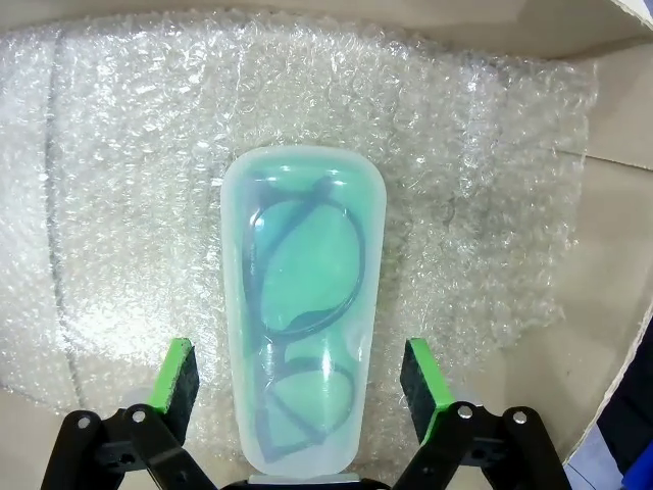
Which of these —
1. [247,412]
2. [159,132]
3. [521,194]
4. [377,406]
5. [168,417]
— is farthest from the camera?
[377,406]

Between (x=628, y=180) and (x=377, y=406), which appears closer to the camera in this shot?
(x=628, y=180)

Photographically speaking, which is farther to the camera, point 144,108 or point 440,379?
point 144,108

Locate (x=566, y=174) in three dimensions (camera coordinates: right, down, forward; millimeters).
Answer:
(76, -25, 98)

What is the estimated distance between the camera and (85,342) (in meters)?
0.174

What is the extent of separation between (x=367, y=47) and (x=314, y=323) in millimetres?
112

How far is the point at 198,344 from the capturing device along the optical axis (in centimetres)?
17.2

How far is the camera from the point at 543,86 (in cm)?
10.4

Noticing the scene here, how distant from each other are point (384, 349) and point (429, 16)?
0.143 meters

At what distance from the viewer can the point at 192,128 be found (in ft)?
0.459

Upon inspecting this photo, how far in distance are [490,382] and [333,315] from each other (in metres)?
0.070

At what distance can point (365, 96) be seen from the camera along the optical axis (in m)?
0.136

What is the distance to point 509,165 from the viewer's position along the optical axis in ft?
0.409

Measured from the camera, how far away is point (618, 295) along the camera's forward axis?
0.079m

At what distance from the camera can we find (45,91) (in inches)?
5.13

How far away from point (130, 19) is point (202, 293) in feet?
0.422

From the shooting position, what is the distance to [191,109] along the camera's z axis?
13.7 cm

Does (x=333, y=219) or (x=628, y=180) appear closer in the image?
(x=628, y=180)

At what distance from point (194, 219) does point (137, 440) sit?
0.097m

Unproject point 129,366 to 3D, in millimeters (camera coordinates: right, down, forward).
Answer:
(-110, 64, 178)

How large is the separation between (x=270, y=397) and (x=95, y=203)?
122 millimetres

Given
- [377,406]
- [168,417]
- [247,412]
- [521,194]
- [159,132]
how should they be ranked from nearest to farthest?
[168,417], [521,194], [159,132], [247,412], [377,406]

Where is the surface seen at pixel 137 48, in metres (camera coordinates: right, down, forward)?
(-0.082, -0.087, 0.127)
